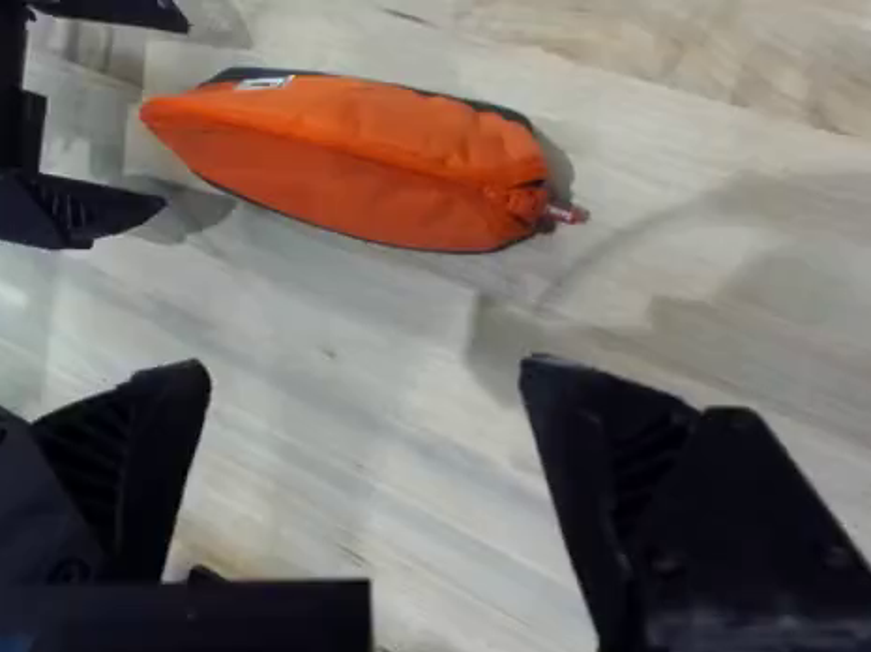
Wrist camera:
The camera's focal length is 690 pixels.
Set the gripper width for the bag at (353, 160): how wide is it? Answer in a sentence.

The real width of the bag at (353, 160) is roughly 0.081 m.

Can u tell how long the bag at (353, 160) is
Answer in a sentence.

Judging from the image, the bag at (353, 160) is about 0.220 m long.

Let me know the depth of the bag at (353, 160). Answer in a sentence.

The bag at (353, 160) appears at a camera distance of 0.337 m.

